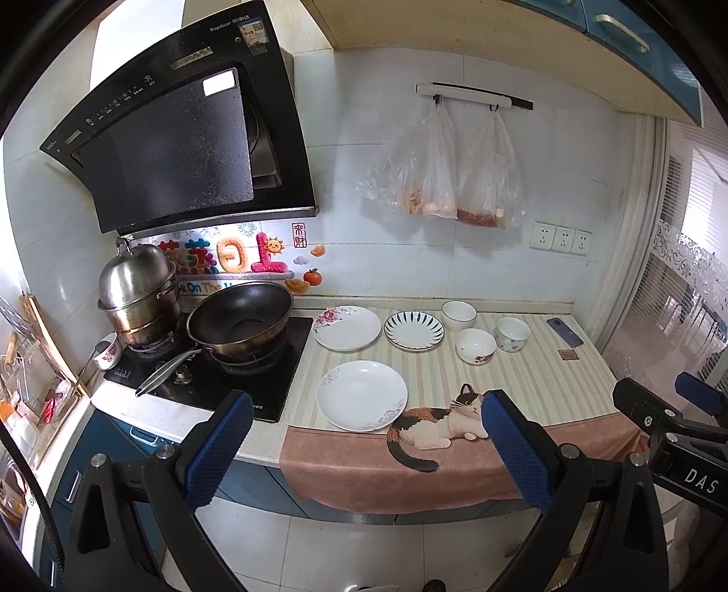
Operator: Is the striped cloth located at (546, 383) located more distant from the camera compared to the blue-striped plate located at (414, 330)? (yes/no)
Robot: No
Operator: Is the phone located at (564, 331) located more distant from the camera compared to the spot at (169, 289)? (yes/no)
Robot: Yes
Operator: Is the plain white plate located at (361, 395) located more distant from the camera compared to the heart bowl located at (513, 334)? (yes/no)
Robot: No
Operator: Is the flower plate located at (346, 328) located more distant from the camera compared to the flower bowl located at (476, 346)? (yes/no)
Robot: Yes
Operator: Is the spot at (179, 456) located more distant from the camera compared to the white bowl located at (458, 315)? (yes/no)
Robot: No
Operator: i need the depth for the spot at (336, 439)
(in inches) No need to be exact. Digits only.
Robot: 21
